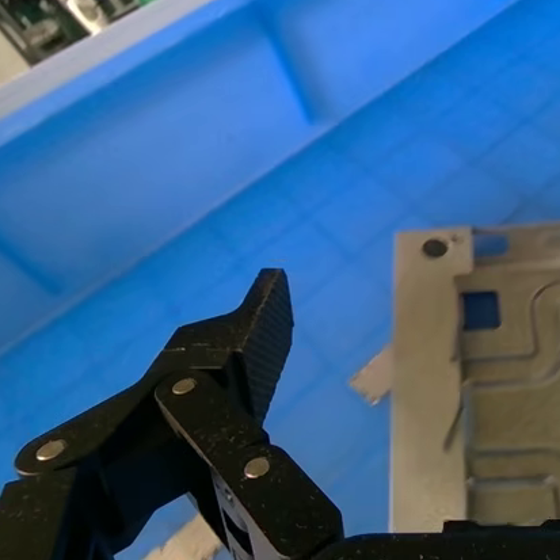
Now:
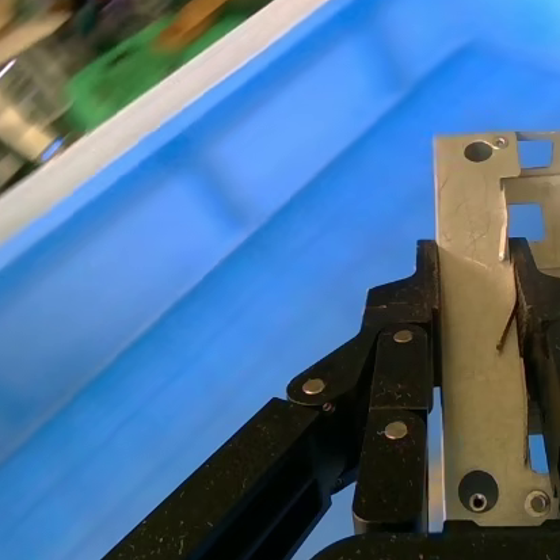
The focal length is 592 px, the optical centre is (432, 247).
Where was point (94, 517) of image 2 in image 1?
hidden
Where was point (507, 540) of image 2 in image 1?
on the gripper
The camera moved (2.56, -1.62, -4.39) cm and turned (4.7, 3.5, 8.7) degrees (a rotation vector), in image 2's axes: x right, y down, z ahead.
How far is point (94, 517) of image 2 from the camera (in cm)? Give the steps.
Match in image 1: hidden, so can't triangulate
Depth ~ 25.2 cm
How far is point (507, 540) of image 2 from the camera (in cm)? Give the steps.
Match in image 1: it moves with the camera, so can't triangulate
Depth ~ 7.1 cm
